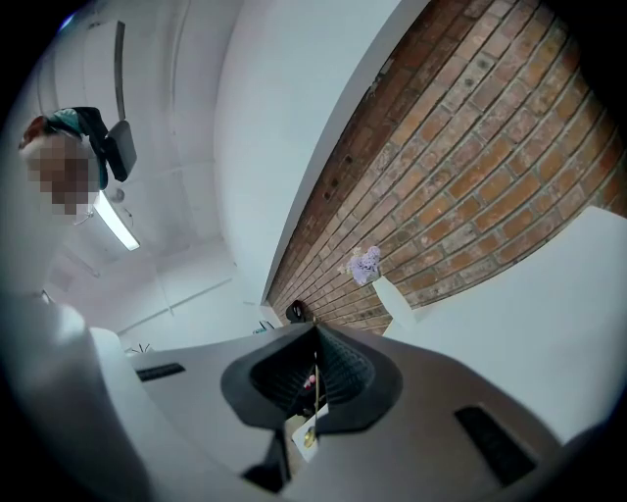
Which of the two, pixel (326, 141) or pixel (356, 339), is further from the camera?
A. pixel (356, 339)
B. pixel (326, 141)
B
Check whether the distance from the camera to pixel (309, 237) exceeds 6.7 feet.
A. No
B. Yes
A
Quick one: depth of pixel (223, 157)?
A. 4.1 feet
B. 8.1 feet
A
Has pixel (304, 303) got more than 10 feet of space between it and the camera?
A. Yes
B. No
B
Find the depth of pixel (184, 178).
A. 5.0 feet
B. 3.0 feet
A
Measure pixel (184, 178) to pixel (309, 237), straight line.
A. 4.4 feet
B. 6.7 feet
B
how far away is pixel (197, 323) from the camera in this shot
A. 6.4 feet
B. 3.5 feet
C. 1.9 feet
A
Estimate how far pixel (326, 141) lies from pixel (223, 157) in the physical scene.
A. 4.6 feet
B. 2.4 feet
A
